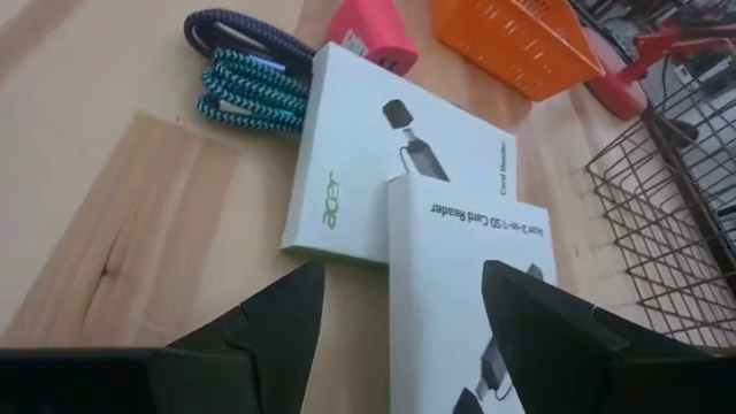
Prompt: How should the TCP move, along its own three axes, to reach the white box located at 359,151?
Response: 1.5 cm to the left, 2.5 cm up, 5.1 cm forward.

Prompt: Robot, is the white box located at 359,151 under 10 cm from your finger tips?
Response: Yes.

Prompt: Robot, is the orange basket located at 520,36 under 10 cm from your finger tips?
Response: No.

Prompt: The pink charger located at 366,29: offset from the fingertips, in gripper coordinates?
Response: 1.2 cm to the left, 7.5 cm up, 11.5 cm forward.

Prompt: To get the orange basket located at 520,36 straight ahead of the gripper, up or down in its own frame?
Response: Up.

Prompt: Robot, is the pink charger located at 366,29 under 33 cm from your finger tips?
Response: Yes.

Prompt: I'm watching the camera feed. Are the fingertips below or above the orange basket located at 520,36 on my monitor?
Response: Below.

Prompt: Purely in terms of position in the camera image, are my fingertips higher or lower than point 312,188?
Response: Lower.

